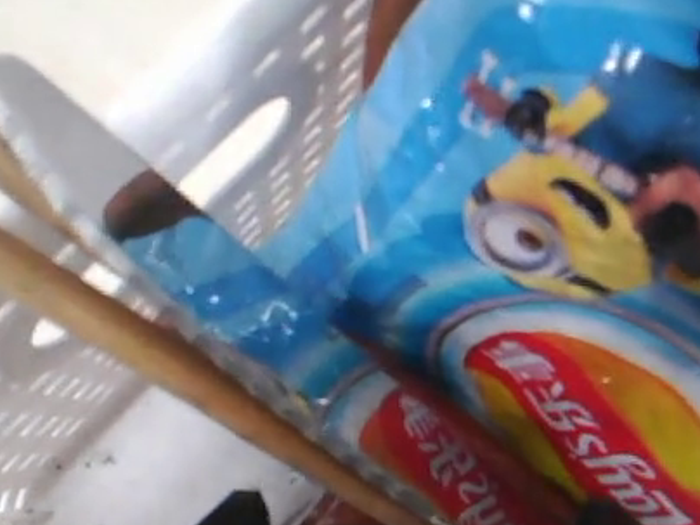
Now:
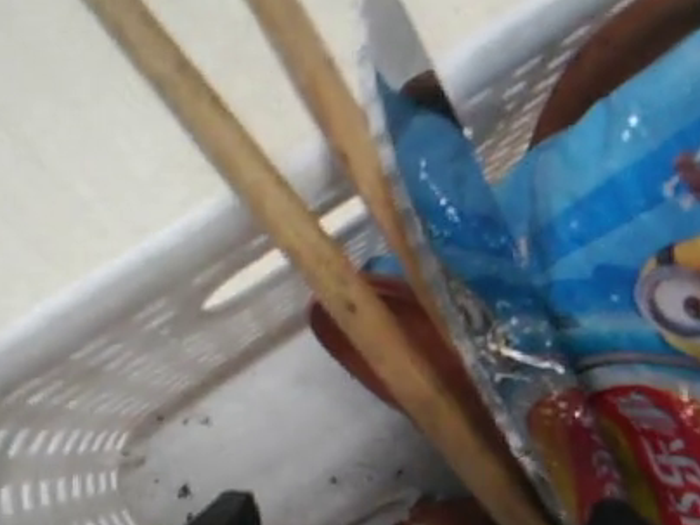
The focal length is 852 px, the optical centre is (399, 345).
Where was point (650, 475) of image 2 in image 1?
[543, 425]
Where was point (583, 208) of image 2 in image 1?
[399, 159]
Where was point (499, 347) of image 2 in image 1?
moved
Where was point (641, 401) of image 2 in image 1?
[513, 348]
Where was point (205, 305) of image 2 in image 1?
[35, 341]
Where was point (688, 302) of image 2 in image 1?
[520, 235]
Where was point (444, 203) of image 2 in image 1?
moved
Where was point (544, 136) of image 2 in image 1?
[365, 90]
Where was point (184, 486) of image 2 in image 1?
out of view
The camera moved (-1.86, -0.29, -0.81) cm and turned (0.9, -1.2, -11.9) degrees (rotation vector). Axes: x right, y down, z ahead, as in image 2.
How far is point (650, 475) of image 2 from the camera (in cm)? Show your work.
Same point in image 1: (543, 425)
Lens distortion: small
Without the rotation = (543, 425) rotated by (-0.9, 1.2, 11.9) degrees = (540, 469)
Disparity in x = 540 - 650 = -110 px
Pixels from centre = 540 - 399 = 141 px
Depth = (focal length * move right - pixels from centre * move ahead) / disparity = (852 * (-1.86) - 141 * (-0.81)) / (-110) = (-1584.72 - (-114.21)) / (-110) = -1470.51 / (-110) = 13.4 cm
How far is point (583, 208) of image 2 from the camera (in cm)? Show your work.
Same point in image 1: (399, 159)
Lens distortion: small
Without the rotation = (399, 159) rotated by (-0.9, 1.2, 11.9) degrees = (454, 179)
Disparity in x = 454 - 583 = -129 px
Pixels from centre = 454 - 399 = 55 px
Depth = (focal length * move right - pixels from centre * move ahead) / disparity = (852 * (-1.86) - 55 * (-0.81)) / (-129) = (-1584.72 - (-44.55)) / (-129) = -1540.17 / (-129) = 11.9 cm
